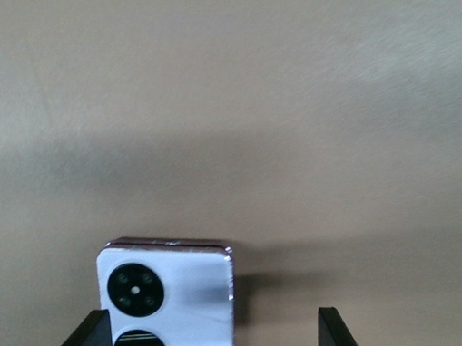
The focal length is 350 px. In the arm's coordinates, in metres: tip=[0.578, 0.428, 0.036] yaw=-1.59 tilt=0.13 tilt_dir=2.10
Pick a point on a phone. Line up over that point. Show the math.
Phone: at (169, 318)
Spot straight below the gripper: (221, 293)
Error right in the image ≈ -0.030 m
Error up in the image ≈ -0.017 m
Image right, in the arm's axes = (cos(yaw), sin(yaw)) = (cos(-1.59), sin(-1.59)) = (-0.019, -1.000)
Image up, in the arm's axes = (-sin(yaw), cos(yaw)) = (1.000, -0.019)
Move = error right * image right + error up * image up = -0.030 * (-0.019, -1.000) + (-0.017) * (1.000, -0.019) = (-0.016, 0.030) m
Goal = tip + move = (0.578, 0.428) + (-0.016, 0.030) = (0.562, 0.458) m
Distance to move = sqrt((-0.016)^2 + 0.030^2) = 0.034 m
Lined up before the move (within 0.02 m)? 0.034 >= 0.02, so no
